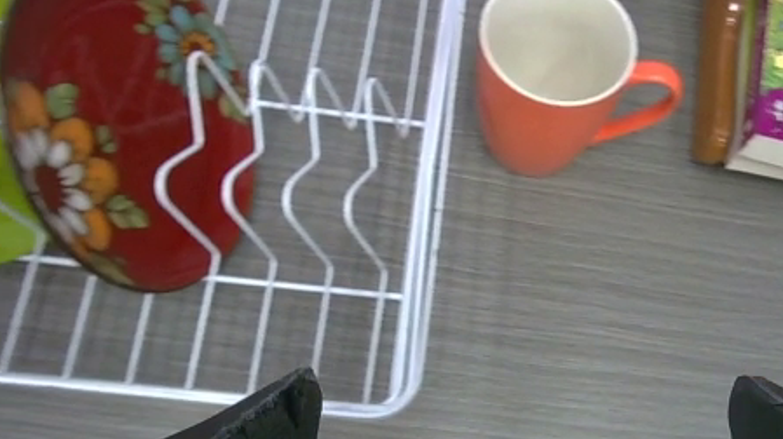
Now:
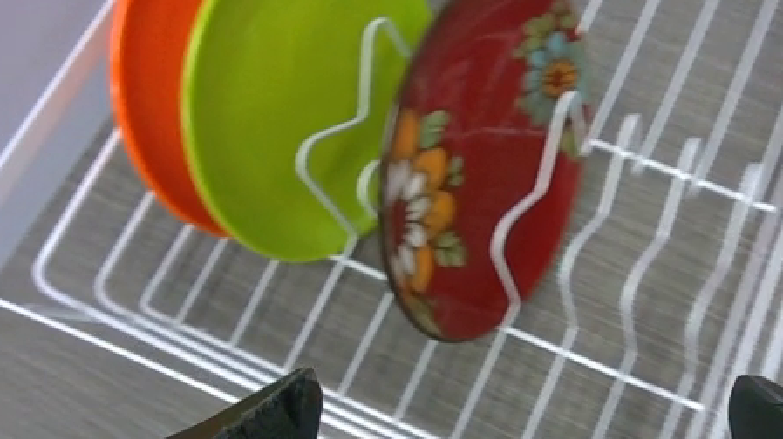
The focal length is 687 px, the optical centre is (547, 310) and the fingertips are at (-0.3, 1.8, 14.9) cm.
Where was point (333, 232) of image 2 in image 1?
[15, 233]
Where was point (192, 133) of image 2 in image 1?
out of view
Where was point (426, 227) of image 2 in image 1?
[88, 192]
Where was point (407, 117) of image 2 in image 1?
[23, 88]
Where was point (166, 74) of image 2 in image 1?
out of view
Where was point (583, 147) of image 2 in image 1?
[247, 108]
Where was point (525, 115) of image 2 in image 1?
[173, 86]
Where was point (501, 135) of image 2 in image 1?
[150, 104]
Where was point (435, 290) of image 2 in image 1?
[119, 248]
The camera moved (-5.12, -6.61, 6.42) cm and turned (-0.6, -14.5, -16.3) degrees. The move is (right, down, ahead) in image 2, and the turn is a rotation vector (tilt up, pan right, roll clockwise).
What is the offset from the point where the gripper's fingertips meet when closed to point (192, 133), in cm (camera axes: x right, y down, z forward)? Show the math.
Match in image 1: out of view, so can't triangulate
Depth by eye: about 24.2 cm
Right of the camera = (x - centre x) * depth / focal length = (192 - 547) * 24.2 / 687 = -12.5 cm
Down from the camera = (y - centre y) * depth / focal length = (133 - 310) * 24.2 / 687 = -6.2 cm
Offset = (right, down, depth) - fingertips = (-12.5, -6.2, 24.2) - (-0.3, 1.8, 14.9) = (-12.2, -8.0, 9.3) cm
Between the fingers? no
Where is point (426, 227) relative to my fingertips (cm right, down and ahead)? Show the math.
Match in image 1: (88, 192)
Lens distortion: small
Corrected for the turn = (88, 192) rotated by (0.6, 14.5, 16.3) degrees = (349, 111)
Parallax in y = 111 - 227 = -116 px
Pixels from centre = 111 - 310 = -199 px
Depth = (focal length * move down - pixels from centre * move ahead) / parallax = (687 * (-6.61) - (-199) * 6.42) / (-116) = (-4541.07 - (-1277.58)) / (-116) = -3263.49 / (-116) = 28.1 cm
Right of the camera = (x - centre x) * depth / focal length = (426 - 547) * 28.1 / 687 = -4.9 cm
Down from the camera = (y - centre y) * depth / focal length = (227 - 310) * 28.1 / 687 = -3.4 cm
Offset = (right, down, depth) - fingertips = (-4.9, -3.4, 28.1) - (-0.3, 1.8, 14.9) = (-4.6, -5.2, 13.2) cm
Between the fingers? no
